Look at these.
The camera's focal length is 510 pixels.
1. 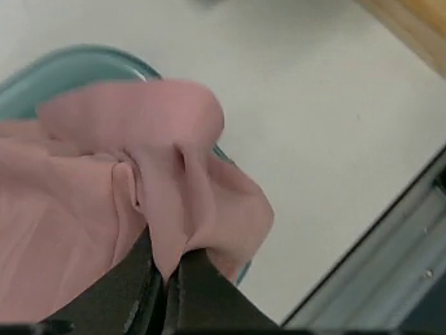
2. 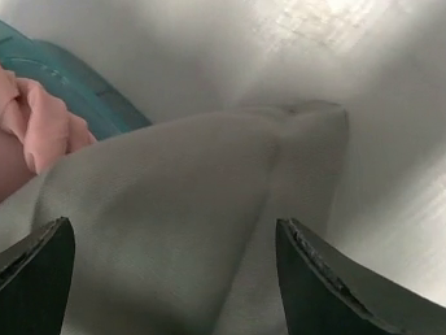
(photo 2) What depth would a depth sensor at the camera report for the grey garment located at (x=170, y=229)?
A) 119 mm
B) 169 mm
B
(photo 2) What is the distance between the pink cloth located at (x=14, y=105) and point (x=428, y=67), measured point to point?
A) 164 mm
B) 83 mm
A
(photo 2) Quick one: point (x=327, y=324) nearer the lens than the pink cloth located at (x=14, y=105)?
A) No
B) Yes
B
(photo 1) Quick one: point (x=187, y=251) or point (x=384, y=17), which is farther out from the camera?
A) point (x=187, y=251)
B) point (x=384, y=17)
B
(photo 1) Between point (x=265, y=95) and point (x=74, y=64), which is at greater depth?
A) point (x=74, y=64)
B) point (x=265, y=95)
B
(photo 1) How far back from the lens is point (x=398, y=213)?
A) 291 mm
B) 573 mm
B
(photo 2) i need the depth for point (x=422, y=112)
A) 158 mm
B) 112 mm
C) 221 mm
C
